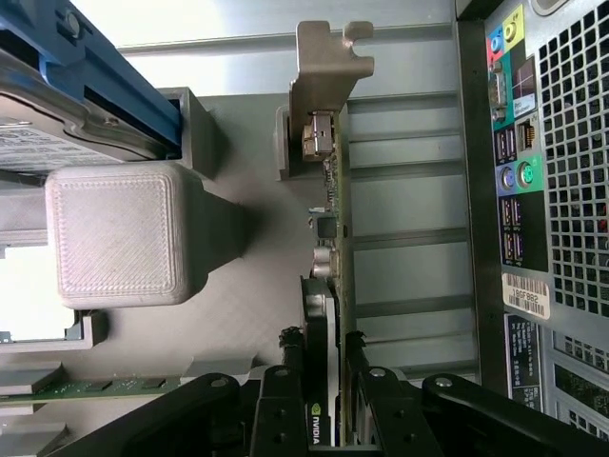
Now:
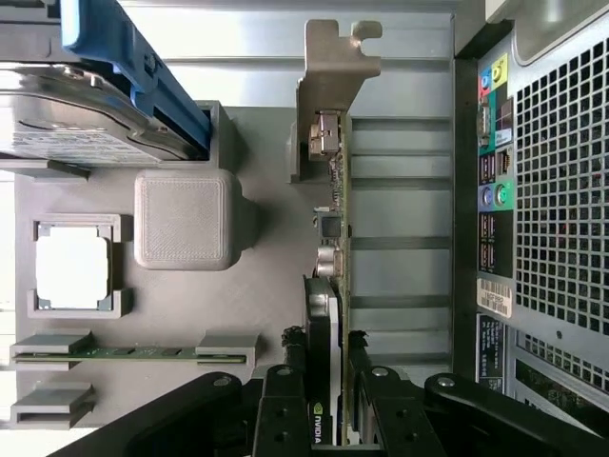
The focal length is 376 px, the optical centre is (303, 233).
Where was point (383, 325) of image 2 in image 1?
[396, 333]
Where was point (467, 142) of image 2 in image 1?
[479, 117]
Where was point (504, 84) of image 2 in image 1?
[521, 42]
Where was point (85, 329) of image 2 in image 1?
[54, 362]
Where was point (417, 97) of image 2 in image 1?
[417, 71]
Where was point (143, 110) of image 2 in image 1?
[65, 91]
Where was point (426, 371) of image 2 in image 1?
hidden
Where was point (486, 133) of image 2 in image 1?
[502, 104]
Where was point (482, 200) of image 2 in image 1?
[502, 182]
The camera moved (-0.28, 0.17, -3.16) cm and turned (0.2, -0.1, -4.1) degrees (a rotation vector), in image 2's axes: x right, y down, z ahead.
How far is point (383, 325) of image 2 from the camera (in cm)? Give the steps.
In image 1: (396, 333)
Lens distortion: small
With the camera's turn undone = (396, 333) rotated by (-0.2, 0.1, 4.1) degrees = (389, 341)
Shift in y = 341 - 325 = 16 px
Pixels from centre = 341 - 233 = 108 px
Depth = (focal length × move down - pixels from centre × move ahead) / shift = (376 × 0.17 - 108 × (-3.16)) / 16 = (63.92 - (-341.28)) / 16 = 405.2 / 16 = 25.3 cm
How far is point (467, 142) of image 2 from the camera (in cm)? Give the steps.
In image 1: (479, 117)
Lens distortion: small
With the camera's turn undone = (479, 117) rotated by (-0.2, 0.1, 4.1) degrees = (487, 131)
Shift in x = 487 - 467 = 20 px
Pixels from centre = 487 - 303 = 184 px
Depth = (focal length × move right - pixels from centre × move ahead) / shift = (376 × (-0.28) - 184 × (-3.16)) / 20 = (-105.28 - (-581.44)) / 20 = 476.16 / 20 = 23.8 cm
